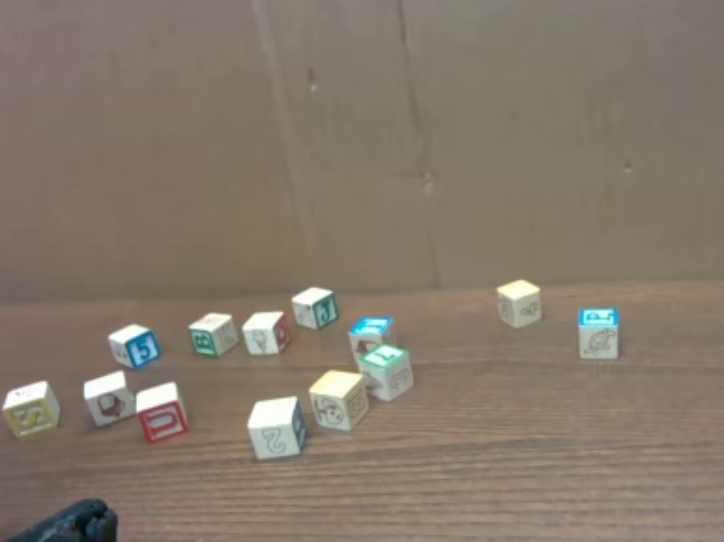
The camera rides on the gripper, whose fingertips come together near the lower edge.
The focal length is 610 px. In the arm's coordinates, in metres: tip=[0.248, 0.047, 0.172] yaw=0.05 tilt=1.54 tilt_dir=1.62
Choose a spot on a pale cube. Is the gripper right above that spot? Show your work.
Pale cube: pixel (335, 395)
Where the gripper would land: below the picture
Gap right in the picture ≈ -0.093 m
Gap up in the picture ≈ 0.293 m
Picture right, in the arm's axes = (cos(yaw), sin(yaw)) = (cos(0.05), sin(0.05)) = (0.999, 0.050)
Picture up, in the arm's axes = (-sin(yaw), cos(yaw)) = (-0.050, 0.999)
Move = gap right × picture right + gap up × picture up = -0.093 × (0.999, 0.050) + 0.293 × (-0.050, 0.999) = (-0.108, 0.288) m
New position = tip + move = (0.248, 0.047) + (-0.108, 0.288) = (0.140, 0.335) m
Length of the move = √((-0.108)² + 0.288²) = 0.308 m
Lined up (within 0.02 m)? 0.308 ≥ 0.02, so no
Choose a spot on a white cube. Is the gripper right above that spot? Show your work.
White cube: pixel (277, 428)
Where the gripper would land: below the picture
Gap right in the picture ≈ -0.131 m
Gap up in the picture ≈ 0.266 m
Picture right, in the arm's axes = (cos(yaw), sin(yaw)) = (cos(0.05), sin(0.05)) = (0.999, 0.050)
Picture up, in the arm's axes = (-sin(yaw), cos(yaw)) = (-0.050, 0.999)
Move = gap right × picture right + gap up × picture up = -0.131 × (0.999, 0.050) + 0.266 × (-0.050, 0.999) = (-0.144, 0.259) m
New position = tip + move = (0.248, 0.047) + (-0.144, 0.259) = (0.104, 0.306) m
Length of the move = √((-0.144)² + 0.259²) = 0.296 m
Lined up (within 0.02 m)? 0.296 ≥ 0.02, so no
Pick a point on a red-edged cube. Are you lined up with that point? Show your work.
Red-edged cube: pixel (161, 406)
Where the gripper would land: below the picture
Gap right in the picture ≈ -0.229 m
Gap up in the picture ≈ 0.306 m
Picture right, in the arm's axes = (cos(yaw), sin(yaw)) = (cos(0.05), sin(0.05)) = (0.999, 0.050)
Picture up, in the arm's axes = (-sin(yaw), cos(yaw)) = (-0.050, 0.999)
Move = gap right × picture right + gap up × picture up = -0.229 × (0.999, 0.050) + 0.306 × (-0.050, 0.999) = (-0.244, 0.294) m
New position = tip + move = (0.248, 0.047) + (-0.244, 0.294) = (0.004, 0.341) m
Length of the move = √((-0.244)² + 0.294²) = 0.382 m
Lined up (within 0.02 m)? 0.382 ≥ 0.02, so no
